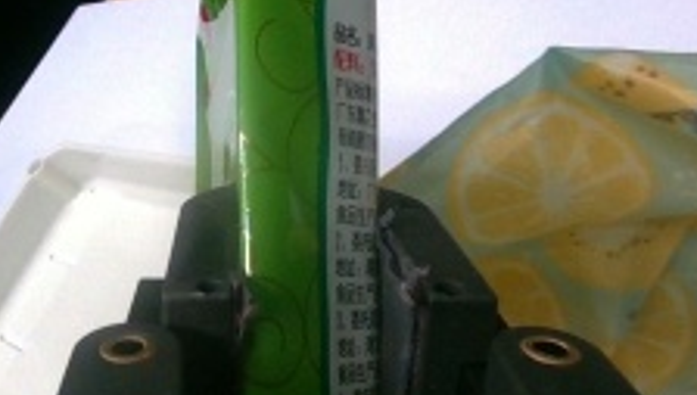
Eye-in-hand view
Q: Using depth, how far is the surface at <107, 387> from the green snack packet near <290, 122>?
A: 3.9 cm
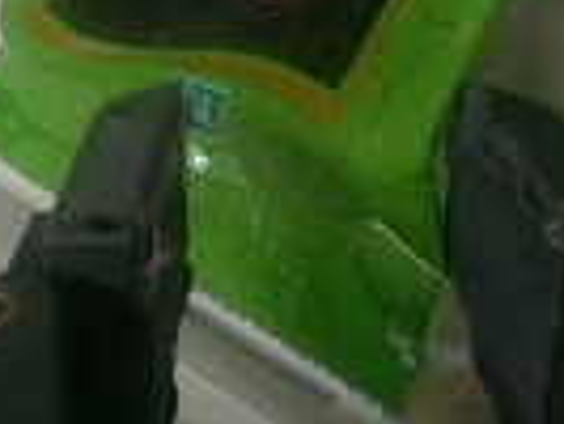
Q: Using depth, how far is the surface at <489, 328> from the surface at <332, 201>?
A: 4.3 cm
